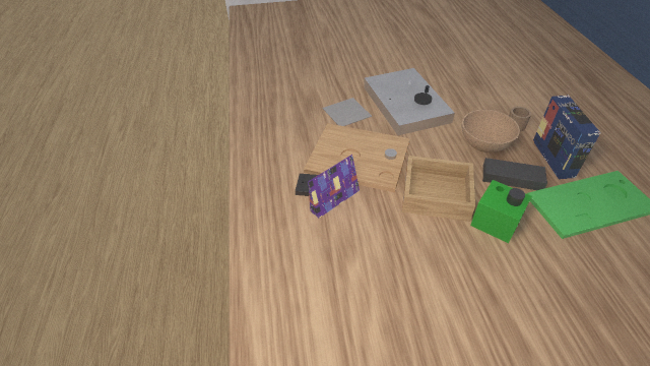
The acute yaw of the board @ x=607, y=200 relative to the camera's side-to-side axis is 16 degrees.
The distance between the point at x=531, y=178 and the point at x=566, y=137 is 10.5 cm.
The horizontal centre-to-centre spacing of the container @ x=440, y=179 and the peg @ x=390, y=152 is 13.5 cm.
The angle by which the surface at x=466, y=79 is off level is 0 degrees.
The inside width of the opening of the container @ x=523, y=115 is 3.6 cm.
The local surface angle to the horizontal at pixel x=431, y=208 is 90 degrees.
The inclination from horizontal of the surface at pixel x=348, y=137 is 0 degrees.
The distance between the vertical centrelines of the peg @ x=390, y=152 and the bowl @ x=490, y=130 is 22.3 cm.
